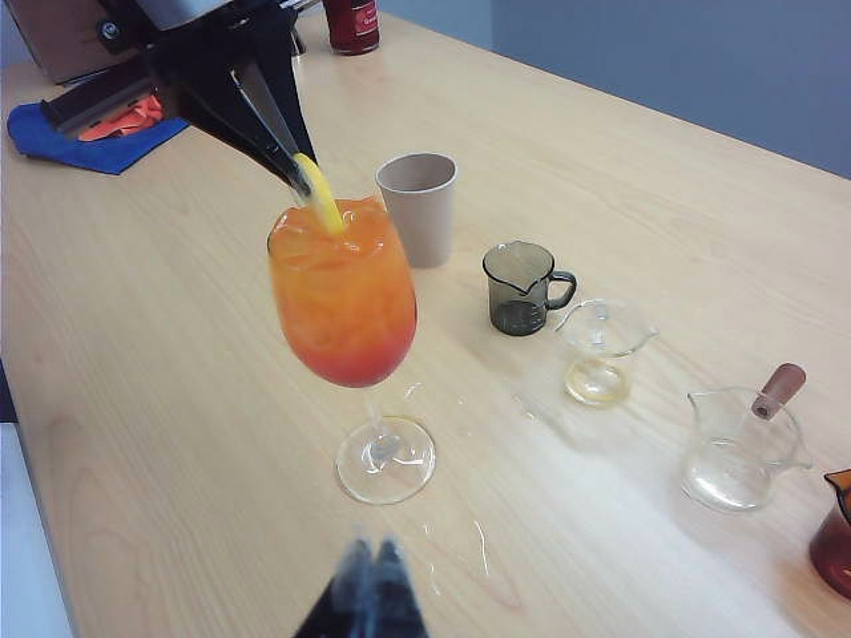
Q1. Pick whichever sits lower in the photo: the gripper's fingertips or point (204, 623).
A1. point (204, 623)

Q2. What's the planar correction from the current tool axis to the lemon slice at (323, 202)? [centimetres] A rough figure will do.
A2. left by 5 cm, then down by 3 cm

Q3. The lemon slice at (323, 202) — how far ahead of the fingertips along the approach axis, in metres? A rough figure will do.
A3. 0.23 m

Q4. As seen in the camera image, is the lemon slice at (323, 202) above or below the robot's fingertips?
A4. above

